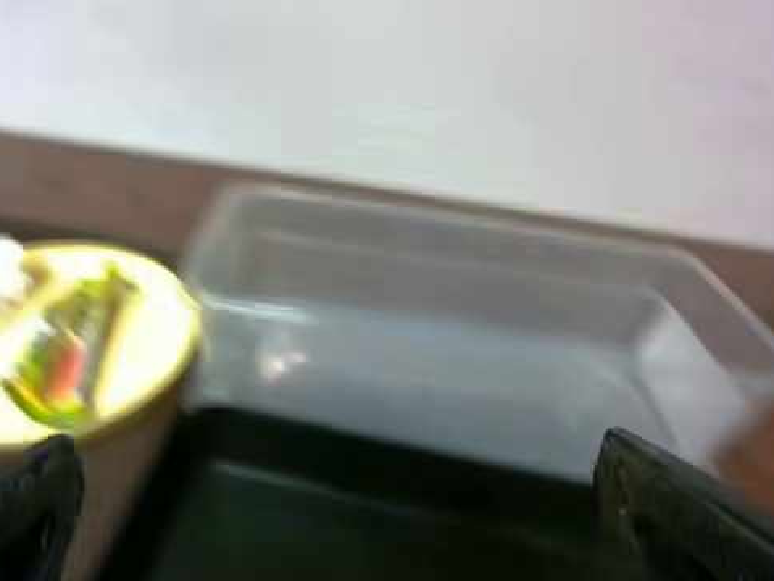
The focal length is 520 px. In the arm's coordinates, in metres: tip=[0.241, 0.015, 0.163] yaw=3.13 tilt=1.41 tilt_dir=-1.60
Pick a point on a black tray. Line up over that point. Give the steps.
Black tray: at (284, 499)
Where the gripper would land: below the image
Offset right in the image ≈ -0.007 m
Offset up in the image ≈ 0.110 m
Image right, in the arm's axes = (cos(yaw), sin(yaw)) = (cos(3.13), sin(3.13)) = (-1.000, 0.012)
Image up, in the arm's axes = (-sin(yaw), cos(yaw)) = (-0.012, -1.000)
Move = offset right × image right + offset up × image up = -0.007 × (-1.000, 0.012) + 0.110 × (-0.012, -1.000) = (0.006, -0.110) m
Goal = tip + move = (0.241, 0.015) + (0.006, -0.110) = (0.247, -0.095) m
Distance to move = √(0.006² + (-0.110)²) = 0.110 m
Lined up before the move (within 0.02 m)? 0.110 ≥ 0.02, so no
